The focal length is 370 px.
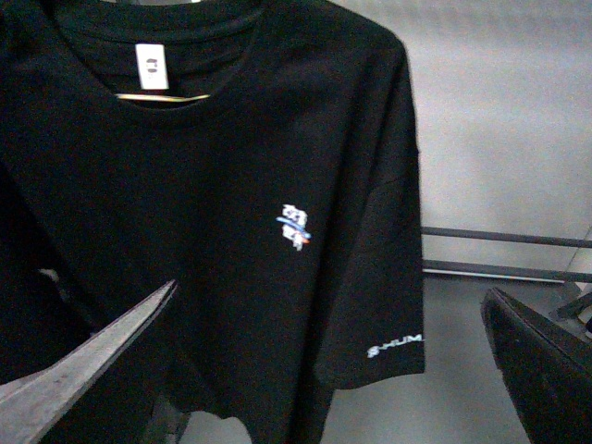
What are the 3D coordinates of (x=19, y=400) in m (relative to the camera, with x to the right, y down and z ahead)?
(-0.046, 0.029, 0.061)

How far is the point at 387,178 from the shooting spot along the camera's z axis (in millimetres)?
292

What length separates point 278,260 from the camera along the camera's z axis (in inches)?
14.49

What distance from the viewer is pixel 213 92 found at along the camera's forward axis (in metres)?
0.27

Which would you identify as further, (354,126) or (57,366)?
(354,126)

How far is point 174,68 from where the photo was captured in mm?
270

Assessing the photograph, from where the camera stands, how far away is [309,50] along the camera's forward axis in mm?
261

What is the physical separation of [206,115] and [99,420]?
0.24 meters

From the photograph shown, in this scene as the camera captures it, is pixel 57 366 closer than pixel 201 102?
Yes

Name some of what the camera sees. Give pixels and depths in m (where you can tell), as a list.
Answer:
- thin coat hanger bar (167, 98)
- T-shirt (232, 139): 0.294 m

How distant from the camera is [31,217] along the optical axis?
14.32 inches

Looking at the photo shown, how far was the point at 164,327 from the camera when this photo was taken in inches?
3.53

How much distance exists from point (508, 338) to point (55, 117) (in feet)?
1.10

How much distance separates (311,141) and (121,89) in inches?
5.89

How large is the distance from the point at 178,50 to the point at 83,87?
7.8 centimetres

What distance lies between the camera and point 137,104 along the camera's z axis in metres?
0.28

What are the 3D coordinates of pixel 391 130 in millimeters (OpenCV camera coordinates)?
(74, -74, 282)
